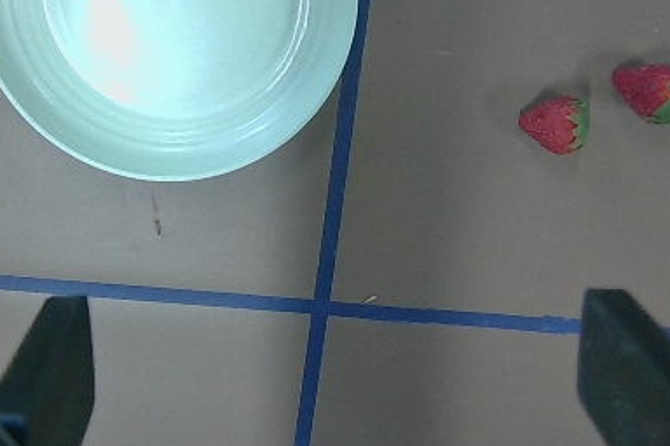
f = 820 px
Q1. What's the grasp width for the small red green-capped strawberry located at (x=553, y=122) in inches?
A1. 1.4 inches

